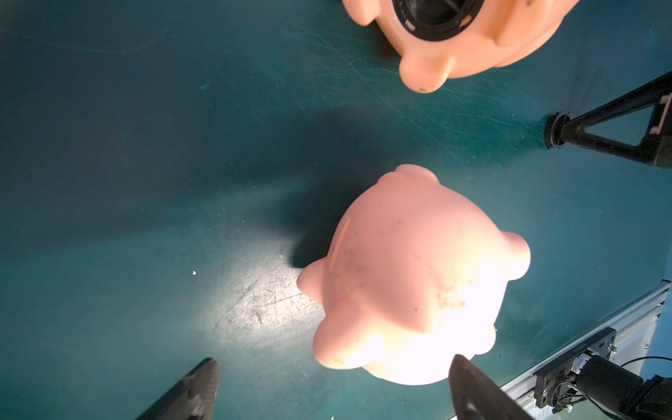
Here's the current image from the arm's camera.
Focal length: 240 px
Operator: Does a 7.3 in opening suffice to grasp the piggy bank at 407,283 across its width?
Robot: Yes.
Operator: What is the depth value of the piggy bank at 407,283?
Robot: Roughly 0.102 m.
